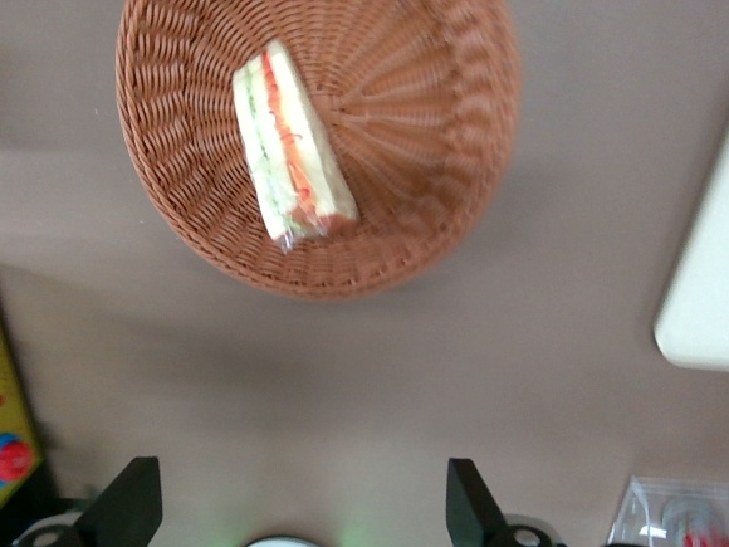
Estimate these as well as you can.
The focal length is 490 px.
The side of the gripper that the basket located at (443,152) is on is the right.
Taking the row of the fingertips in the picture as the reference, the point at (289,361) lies above it.
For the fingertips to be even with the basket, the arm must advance 26.4 cm.
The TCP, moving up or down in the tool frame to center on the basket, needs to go 13.9 cm up.
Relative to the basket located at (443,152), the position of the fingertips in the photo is lower.
